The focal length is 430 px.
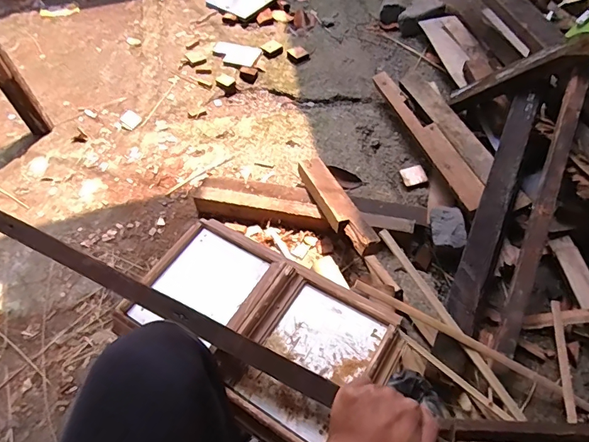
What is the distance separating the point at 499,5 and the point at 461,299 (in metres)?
0.818

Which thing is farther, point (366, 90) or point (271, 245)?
point (366, 90)

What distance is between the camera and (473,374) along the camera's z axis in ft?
2.716

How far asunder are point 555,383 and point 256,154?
2.894 ft

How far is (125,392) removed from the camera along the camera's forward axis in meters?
0.391

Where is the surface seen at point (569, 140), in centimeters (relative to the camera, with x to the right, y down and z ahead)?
(55.9, -16.4, 87.5)

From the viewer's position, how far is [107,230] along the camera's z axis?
1.099 metres

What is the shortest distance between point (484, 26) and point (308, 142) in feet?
2.146

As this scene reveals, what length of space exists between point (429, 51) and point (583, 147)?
2.256 ft

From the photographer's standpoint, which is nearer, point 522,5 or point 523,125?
point 523,125

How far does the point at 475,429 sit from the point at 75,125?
137.3cm

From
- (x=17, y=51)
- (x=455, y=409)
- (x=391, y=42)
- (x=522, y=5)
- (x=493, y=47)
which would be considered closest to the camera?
(x=455, y=409)

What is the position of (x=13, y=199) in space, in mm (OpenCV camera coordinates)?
(-779, -60, 1183)

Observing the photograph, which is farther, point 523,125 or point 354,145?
point 354,145

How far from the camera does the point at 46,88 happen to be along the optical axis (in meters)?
1.539

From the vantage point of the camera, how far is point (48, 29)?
180.5cm

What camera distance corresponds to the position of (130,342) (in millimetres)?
408

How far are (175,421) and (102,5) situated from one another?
2046 mm

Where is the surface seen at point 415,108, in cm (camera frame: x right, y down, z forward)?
(33.3, -31.1, 118.6)

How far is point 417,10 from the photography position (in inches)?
59.22

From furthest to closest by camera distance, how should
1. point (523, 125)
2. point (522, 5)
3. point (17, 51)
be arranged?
1. point (17, 51)
2. point (522, 5)
3. point (523, 125)

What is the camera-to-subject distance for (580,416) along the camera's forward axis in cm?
75.5

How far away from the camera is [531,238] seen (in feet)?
2.770
